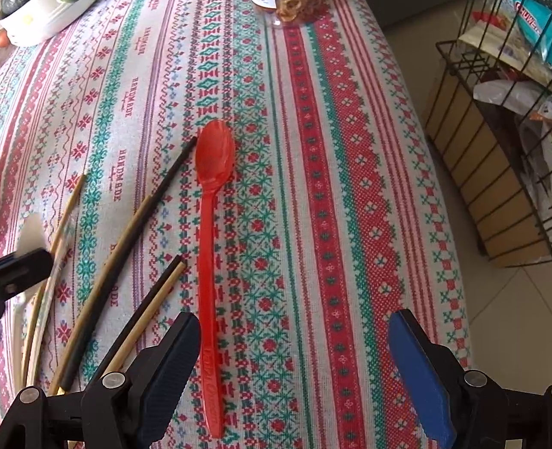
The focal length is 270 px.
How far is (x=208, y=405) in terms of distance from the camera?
0.152 m

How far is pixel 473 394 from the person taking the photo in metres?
0.061

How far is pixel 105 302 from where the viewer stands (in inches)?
7.10

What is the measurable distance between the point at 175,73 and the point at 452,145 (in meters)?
0.376

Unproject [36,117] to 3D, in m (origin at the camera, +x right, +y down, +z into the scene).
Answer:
(-0.252, -0.111, 0.245)

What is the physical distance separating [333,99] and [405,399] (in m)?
0.188

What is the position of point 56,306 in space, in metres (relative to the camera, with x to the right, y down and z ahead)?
(-0.162, 0.059, 0.185)

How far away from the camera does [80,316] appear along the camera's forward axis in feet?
0.578

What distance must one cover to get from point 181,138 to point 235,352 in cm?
14.4

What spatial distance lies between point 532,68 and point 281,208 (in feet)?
0.899

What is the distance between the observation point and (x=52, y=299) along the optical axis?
0.614ft

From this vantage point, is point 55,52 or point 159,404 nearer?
point 159,404

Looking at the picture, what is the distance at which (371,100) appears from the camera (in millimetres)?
191

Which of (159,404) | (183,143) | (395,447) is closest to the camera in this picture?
(159,404)

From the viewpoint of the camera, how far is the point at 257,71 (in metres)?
0.216

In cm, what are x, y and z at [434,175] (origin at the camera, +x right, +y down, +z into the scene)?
(9.9, -3.1, 17.9)

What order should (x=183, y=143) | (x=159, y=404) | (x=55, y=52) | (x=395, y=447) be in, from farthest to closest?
(x=55, y=52)
(x=183, y=143)
(x=395, y=447)
(x=159, y=404)

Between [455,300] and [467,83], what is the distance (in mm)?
290

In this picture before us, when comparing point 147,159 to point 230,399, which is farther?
point 147,159

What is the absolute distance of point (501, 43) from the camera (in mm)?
231

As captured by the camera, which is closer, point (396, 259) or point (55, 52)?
point (396, 259)

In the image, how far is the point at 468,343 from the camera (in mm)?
144

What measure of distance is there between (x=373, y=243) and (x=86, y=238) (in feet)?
0.627
